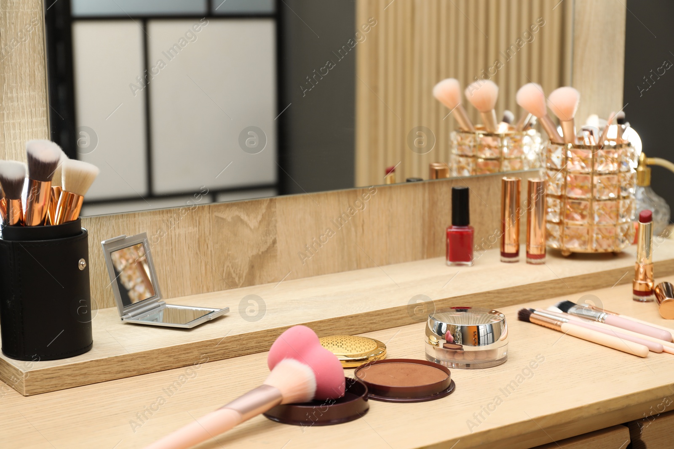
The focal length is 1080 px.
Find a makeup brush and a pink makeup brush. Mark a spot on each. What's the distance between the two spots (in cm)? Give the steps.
Makeup brush: at (583, 333), depth ≈ 100.9 cm
Pink makeup brush: at (602, 330), depth ≈ 100.9 cm
Gap in the image plane ≈ 1.8 cm
Depth gap = 100.9 - 100.9 = 0.0 cm
Straight-line distance = √(gap in the image plane² + depth gap²) = √(1.8² + 0.0²) = 1.8 cm
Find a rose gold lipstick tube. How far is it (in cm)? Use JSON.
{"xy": [643, 261], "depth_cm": 111.3}
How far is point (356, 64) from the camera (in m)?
1.144
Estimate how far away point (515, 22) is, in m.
1.254
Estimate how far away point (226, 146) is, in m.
1.080
